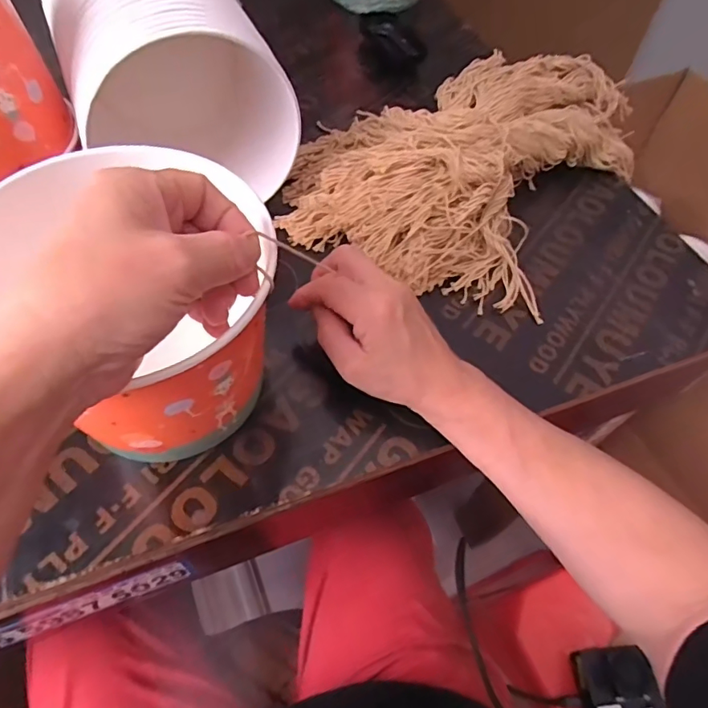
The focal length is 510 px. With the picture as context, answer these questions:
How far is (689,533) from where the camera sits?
29.2 centimetres

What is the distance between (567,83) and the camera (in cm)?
51.8

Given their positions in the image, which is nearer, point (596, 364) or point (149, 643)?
point (596, 364)

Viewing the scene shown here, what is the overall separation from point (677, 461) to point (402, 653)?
19.70 inches

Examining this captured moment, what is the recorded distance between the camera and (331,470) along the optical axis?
13.60 inches

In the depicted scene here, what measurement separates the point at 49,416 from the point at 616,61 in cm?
158.4

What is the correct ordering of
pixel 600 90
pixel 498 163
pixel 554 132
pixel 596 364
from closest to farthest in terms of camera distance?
pixel 596 364 → pixel 498 163 → pixel 554 132 → pixel 600 90

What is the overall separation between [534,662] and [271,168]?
23.96 inches

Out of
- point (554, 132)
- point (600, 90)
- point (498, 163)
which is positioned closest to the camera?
point (498, 163)

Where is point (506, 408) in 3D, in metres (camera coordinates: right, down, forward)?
(0.101, 0.036, 0.336)

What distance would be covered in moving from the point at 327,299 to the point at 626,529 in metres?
0.23

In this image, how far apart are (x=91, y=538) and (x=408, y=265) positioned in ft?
1.00

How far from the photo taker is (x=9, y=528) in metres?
0.20

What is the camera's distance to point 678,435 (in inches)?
27.38

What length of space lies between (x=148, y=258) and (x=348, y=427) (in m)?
0.21

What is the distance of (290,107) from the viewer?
41.0cm

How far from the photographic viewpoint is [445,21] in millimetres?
785

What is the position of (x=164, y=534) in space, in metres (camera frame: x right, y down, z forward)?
(-0.118, 0.112, 0.316)

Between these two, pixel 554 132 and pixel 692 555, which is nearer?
pixel 692 555

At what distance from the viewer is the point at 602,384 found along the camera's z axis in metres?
0.40

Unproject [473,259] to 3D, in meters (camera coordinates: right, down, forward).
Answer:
(0.105, -0.083, 0.449)

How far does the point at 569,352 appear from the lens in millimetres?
412
